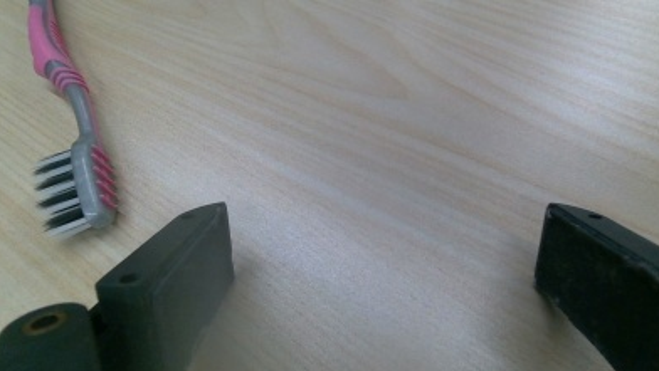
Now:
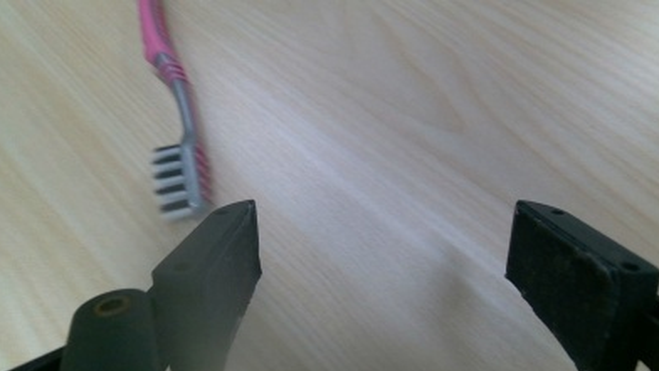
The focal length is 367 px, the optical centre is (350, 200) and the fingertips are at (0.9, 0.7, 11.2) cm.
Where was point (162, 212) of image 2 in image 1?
[48, 227]
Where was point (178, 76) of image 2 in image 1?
[73, 81]
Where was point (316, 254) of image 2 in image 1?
[261, 252]
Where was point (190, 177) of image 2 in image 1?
[84, 179]
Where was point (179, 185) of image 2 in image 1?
[69, 192]
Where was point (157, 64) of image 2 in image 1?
[48, 75]
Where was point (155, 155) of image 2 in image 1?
[39, 164]
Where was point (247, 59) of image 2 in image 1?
[160, 62]
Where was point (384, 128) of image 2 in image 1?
[319, 105]
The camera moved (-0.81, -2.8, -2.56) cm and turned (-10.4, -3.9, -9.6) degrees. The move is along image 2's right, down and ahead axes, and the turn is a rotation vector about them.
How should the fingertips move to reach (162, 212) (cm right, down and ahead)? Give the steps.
Match in image 1: (48, 227)
Lens distortion: small
Corrected for the turn = (48, 227) rotated by (10.4, 3.9, 9.6) degrees = (89, 114)
Parallax in y = 114 - 212 = -98 px
Pixels from centre = 114 - 200 = -86 px
Depth = (focal length * move down - pixels from centre * move ahead) / parallax = (367 * (-2.8) - (-86) * (-2.56)) / (-98) = (-1027.6 - 220.16) / (-98) = -1247.76 / (-98) = 12.7 cm
Right of the camera = (x - centre x) * depth / focal length = (162 - 350) * 12.7 / 367 = -6.5 cm
Down from the camera = (y - centre y) * depth / focal length = (212 - 200) * 12.7 / 367 = 0.4 cm
Offset = (right, down, depth) - fingertips = (-6.5, 0.4, 12.7) - (0.9, 0.7, 11.2) = (-7.4, -0.3, 1.5) cm
If I closed now, would that point be between the fingertips? no
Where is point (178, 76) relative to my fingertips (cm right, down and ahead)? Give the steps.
Match in image 1: (73, 81)
Lens distortion: small
Corrected for the turn = (73, 81) rotated by (10.4, 3.9, 9.6) degrees = (118, -36)
Parallax in y = -36 - 76 = -112 px
Pixels from centre = -36 - 200 = -236 px
Depth = (focal length * move down - pixels from centre * move ahead) / parallax = (367 * (-2.8) - (-236) * (-2.56)) / (-112) = (-1027.6 - 604.16) / (-112) = -1631.76 / (-112) = 14.6 cm
Right of the camera = (x - centre x) * depth / focal length = (178 - 350) * 14.6 / 367 = -6.8 cm
Down from the camera = (y - centre y) * depth / focal length = (76 - 200) * 14.6 / 367 = -4.9 cm
Offset = (right, down, depth) - fingertips = (-6.8, -4.9, 14.6) - (0.9, 0.7, 11.2) = (-7.7, -5.6, 3.4) cm
If I closed now, would that point be between the fingertips? no
